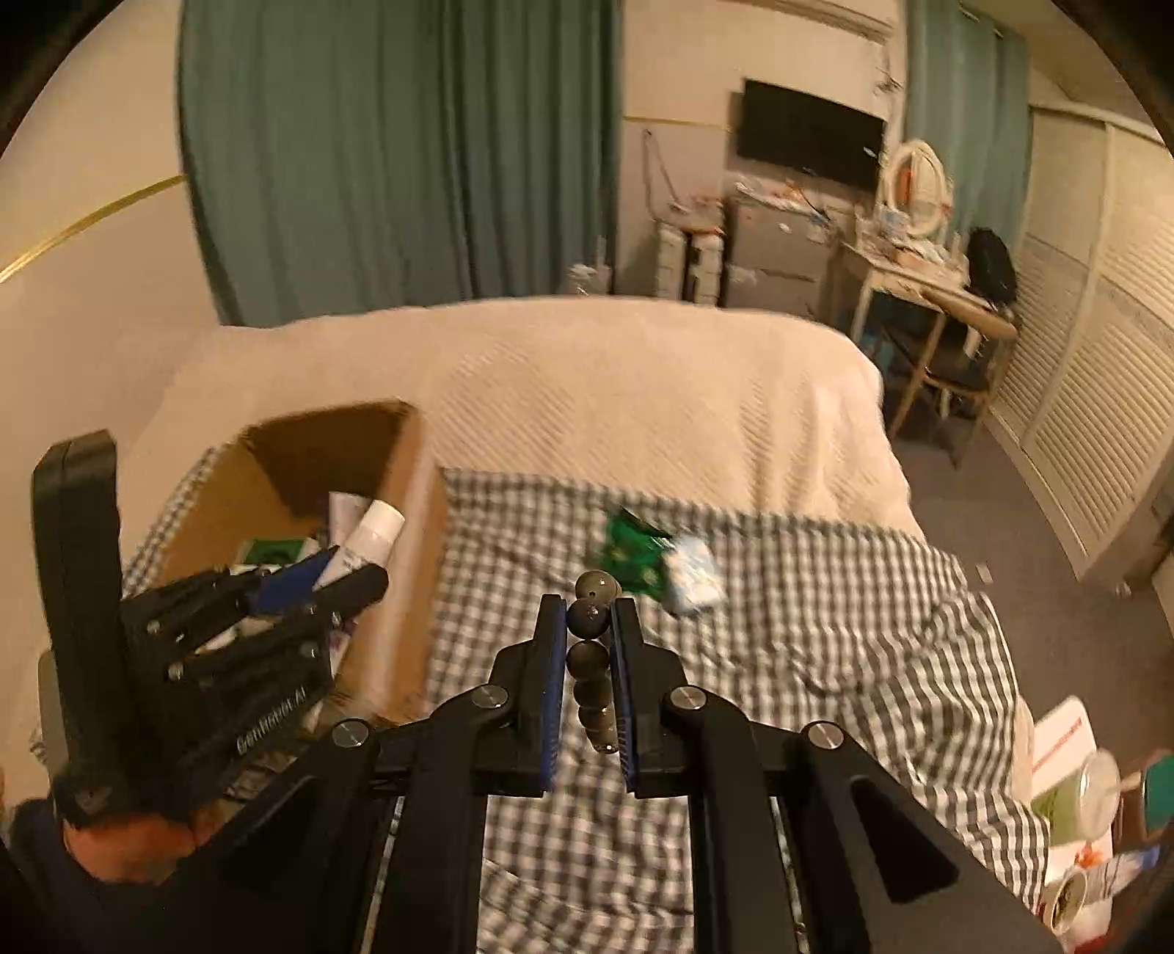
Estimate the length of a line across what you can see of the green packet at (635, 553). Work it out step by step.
Actual size ~ 5.7 cm
Edge pixels: (604, 544), (663, 561)
Size in the image = sqrt((663 - 604)**2 + (561 - 544)**2) = 61 px
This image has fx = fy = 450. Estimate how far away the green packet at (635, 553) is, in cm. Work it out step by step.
Distance = focal length * actual size / size in the image = 450 * 5.7 / 61 = 42.0 cm
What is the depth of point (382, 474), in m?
0.43
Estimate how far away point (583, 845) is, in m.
0.25
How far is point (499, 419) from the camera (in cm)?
52.7
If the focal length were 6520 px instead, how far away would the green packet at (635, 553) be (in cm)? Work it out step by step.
Distance = focal length * actual size / size in the image = 6520 * 5.7 / 61 = 609.2 cm
